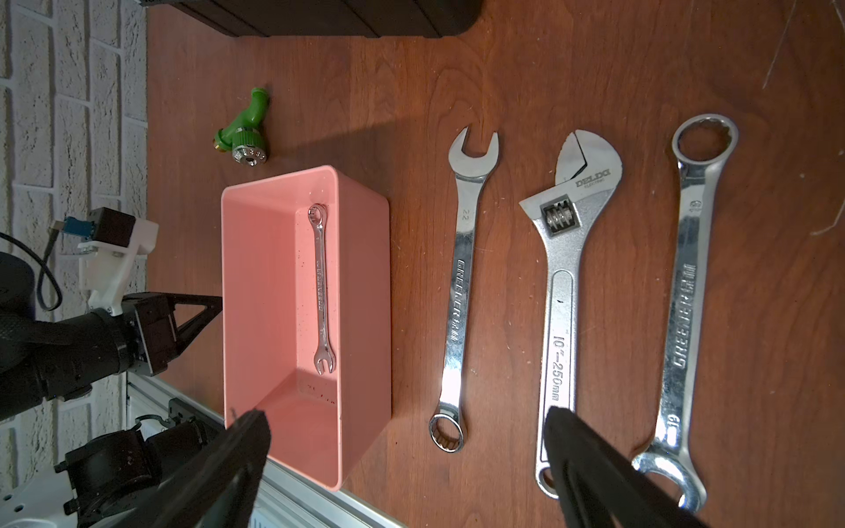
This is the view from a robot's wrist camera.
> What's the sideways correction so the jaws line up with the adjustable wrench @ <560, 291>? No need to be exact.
Right by 10 centimeters
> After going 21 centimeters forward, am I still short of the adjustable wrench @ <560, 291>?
No
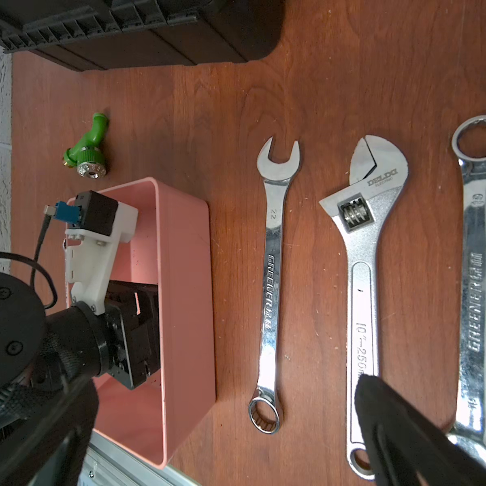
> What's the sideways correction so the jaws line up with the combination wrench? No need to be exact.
Right by 3 centimeters
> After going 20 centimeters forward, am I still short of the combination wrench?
No
